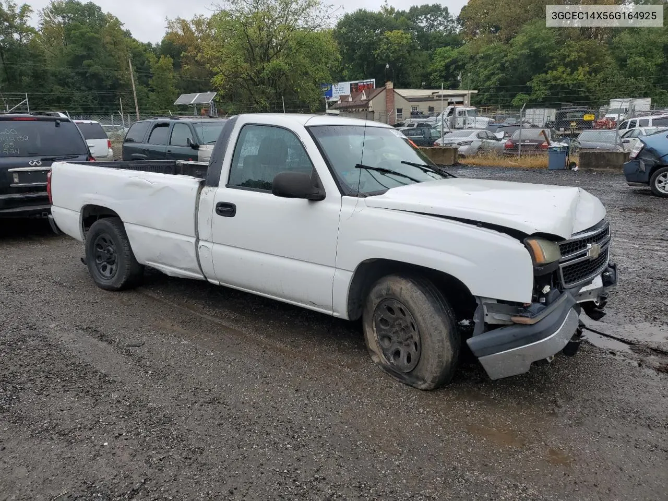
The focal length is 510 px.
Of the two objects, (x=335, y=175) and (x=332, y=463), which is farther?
(x=335, y=175)

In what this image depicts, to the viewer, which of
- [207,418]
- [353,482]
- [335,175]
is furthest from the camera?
[335,175]

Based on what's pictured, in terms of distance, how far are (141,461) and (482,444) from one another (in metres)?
1.89

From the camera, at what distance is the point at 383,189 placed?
3.75m

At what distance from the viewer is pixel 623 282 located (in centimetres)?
558

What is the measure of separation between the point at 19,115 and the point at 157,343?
5.66 m

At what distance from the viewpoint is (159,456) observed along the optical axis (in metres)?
2.79

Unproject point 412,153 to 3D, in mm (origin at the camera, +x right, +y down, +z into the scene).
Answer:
(706, -880, 4617)

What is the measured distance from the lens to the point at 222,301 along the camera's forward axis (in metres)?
5.22

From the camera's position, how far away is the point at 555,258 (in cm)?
298

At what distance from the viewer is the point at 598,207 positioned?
12.1 feet

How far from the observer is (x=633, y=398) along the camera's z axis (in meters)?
3.31

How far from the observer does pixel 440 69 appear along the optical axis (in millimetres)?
74250

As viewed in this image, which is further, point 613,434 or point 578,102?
point 578,102

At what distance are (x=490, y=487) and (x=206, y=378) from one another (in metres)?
2.04

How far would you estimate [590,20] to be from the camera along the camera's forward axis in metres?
52.0

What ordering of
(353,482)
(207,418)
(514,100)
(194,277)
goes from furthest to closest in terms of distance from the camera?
(514,100) > (194,277) > (207,418) > (353,482)

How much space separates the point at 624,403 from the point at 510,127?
27084mm

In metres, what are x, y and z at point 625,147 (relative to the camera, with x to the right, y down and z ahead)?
(10.65, -3.76, 18.62)

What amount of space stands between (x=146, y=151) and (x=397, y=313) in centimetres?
985

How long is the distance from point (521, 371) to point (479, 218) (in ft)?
3.07

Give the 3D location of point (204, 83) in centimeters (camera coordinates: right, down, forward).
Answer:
(-1827, -2357, 7194)
